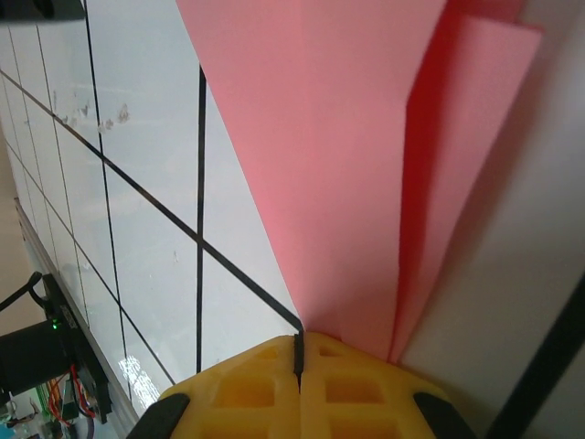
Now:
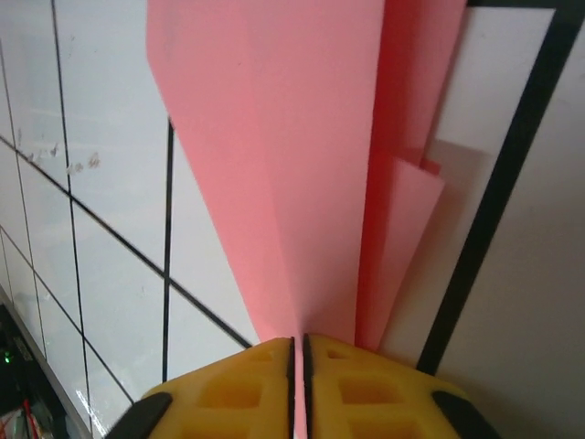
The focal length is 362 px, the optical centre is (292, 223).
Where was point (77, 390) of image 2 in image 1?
[117, 360]
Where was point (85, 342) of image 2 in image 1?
[122, 312]
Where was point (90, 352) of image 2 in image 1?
[128, 323]
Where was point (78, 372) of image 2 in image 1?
[117, 342]
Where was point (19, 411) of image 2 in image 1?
[67, 375]
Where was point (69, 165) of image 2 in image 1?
[99, 123]
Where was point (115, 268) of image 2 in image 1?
[148, 232]
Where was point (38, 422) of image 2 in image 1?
[85, 386]
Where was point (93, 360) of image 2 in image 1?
[131, 331]
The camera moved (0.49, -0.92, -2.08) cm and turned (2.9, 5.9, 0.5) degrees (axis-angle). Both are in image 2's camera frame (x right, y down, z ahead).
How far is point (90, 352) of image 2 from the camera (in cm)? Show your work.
Match in image 1: (128, 323)
Lens distortion: small
Corrected for the turn = (128, 323) rotated by (-2.9, -5.9, -0.5) degrees = (79, 351)
Disparity in x = 79 - 90 = -11 px
Pixels from centre = 79 - 292 = -213 px
Depth = (focal length × move right - pixels from centre × move ahead) / disparity = (362 × 0.49 - (-213) × (-2.08)) / (-11) = (177.38 - 443.04) / (-11) = -265.66 / (-11) = 24.2 cm
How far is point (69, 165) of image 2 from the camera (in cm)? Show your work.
Match in image 1: (99, 123)
Lens distortion: small
Corrected for the turn = (99, 123) rotated by (-2.9, -5.9, -0.5) degrees = (50, 139)
Disparity in y = 139 - 165 = -26 px
Pixels from centre = 139 - 223 = -84 px
Depth = (focal length × move down - pixels from centre × move ahead) / disparity = (362 × (-0.92) - (-84) × (-2.08)) / (-26) = (-333.04 - 174.72) / (-26) = -507.76 / (-26) = 19.5 cm
